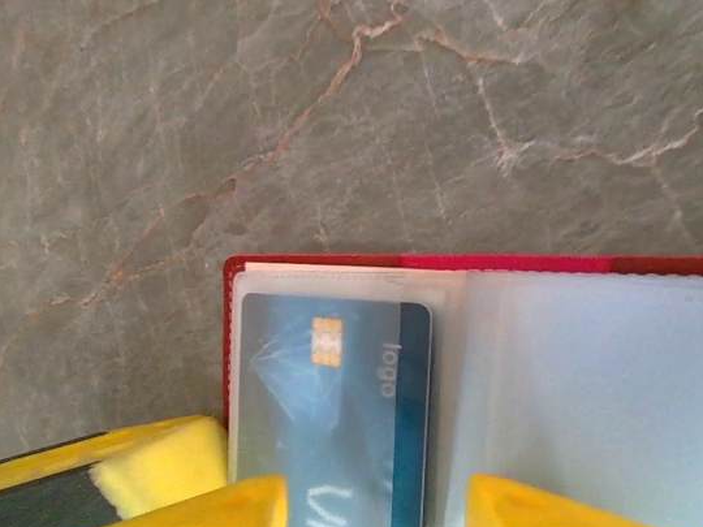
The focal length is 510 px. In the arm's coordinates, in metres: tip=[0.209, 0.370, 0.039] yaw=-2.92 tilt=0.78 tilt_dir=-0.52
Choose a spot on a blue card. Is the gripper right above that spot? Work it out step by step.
Blue card: pixel (333, 417)
Spot straight below the gripper: (414, 483)
Offset right in the picture ≈ -0.020 m
Offset up in the picture ≈ 0.012 m
Picture right, in the arm's axes = (cos(yaw), sin(yaw)) = (cos(-2.92), sin(-2.92)) = (-0.976, -0.220)
Picture up, in the arm's axes = (-sin(yaw), cos(yaw)) = (0.220, -0.976)
Move = offset right × picture right + offset up × picture up = -0.020 × (-0.976, -0.220) + 0.012 × (0.220, -0.976) = (0.022, -0.007) m
Goal = tip + move = (0.209, 0.370) + (0.022, -0.007) = (0.231, 0.363) m
Distance to move = √(0.022² + (-0.007)²) = 0.023 m
Lined up (within 0.02 m)? 0.023 ≥ 0.02, so no
